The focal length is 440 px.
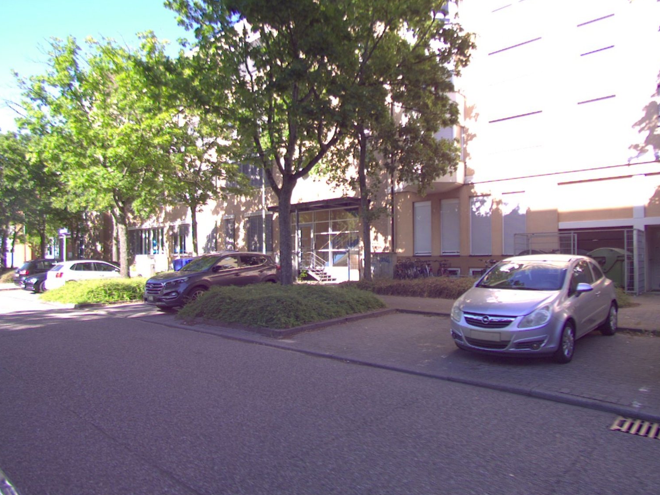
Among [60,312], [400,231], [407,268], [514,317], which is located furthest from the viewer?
[400,231]

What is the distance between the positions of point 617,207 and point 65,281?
21310 millimetres

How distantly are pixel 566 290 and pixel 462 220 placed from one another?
12639 millimetres

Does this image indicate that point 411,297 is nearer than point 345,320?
No

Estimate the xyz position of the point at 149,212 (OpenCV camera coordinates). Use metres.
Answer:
(-11.14, -2.07, 27.20)

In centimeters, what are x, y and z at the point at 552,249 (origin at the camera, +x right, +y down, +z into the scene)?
(761, 8, 1495)

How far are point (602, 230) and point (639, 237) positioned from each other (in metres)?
2.31

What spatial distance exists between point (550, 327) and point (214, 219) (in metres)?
27.5

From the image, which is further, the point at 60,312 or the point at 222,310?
the point at 60,312

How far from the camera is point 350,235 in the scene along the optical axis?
86.9 feet

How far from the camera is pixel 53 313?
13.7 m

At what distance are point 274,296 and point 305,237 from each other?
17499 mm

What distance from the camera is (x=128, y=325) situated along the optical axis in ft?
35.3

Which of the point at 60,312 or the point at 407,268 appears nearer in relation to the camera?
the point at 60,312

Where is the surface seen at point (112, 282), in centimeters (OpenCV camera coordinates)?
(-798, 126, 1613)

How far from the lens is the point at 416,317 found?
10.7 meters

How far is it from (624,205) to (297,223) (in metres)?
14.6

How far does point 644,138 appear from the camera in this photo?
14.4 meters

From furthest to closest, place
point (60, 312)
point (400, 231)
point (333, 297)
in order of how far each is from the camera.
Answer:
point (400, 231), point (60, 312), point (333, 297)

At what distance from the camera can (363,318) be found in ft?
33.7

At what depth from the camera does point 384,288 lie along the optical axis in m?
15.2

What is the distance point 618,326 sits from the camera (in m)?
7.87

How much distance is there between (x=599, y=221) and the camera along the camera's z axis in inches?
604
